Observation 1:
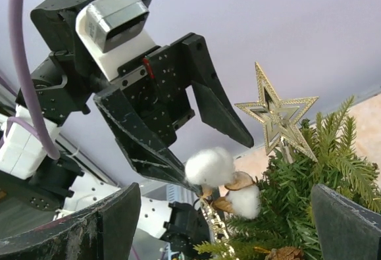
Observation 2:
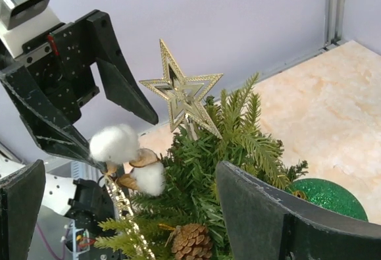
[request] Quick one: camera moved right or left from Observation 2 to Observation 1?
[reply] Left
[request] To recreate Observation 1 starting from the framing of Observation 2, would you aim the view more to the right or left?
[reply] Left
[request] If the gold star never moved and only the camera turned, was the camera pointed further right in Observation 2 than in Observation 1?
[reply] Yes
